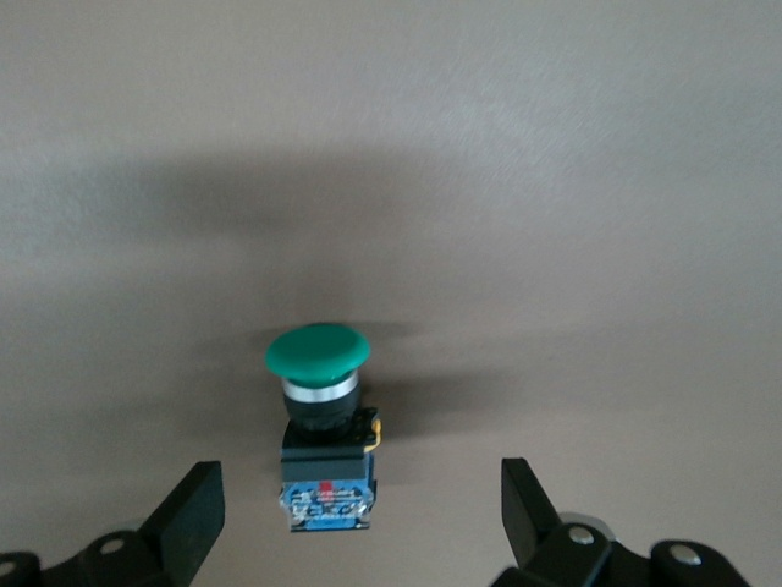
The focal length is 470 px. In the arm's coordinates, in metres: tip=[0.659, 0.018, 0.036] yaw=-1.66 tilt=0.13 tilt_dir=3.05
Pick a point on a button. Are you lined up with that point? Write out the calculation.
Button: at (320, 416)
Where the gripper would land: (365, 440)
Gap right in the picture ≈ -0.016 m
Gap up in the picture ≈ 0.013 m
Picture right, in the arm's axes = (cos(yaw), sin(yaw)) = (cos(-1.66), sin(-1.66)) = (-0.089, -0.996)
Picture up, in the arm's axes = (-sin(yaw), cos(yaw)) = (0.996, -0.089)
Move = gap right · picture right + gap up · picture up = -0.016 · (-0.089, -0.996) + 0.013 · (0.996, -0.089) = (0.014, 0.015) m
Goal = tip + move = (0.659, 0.018) + (0.014, 0.015) = (0.673, 0.033) m
Distance to move = √(0.014² + 0.015²) = 0.021 m
Lined up (within 0.02 m)? 0.021 ≥ 0.02, so no
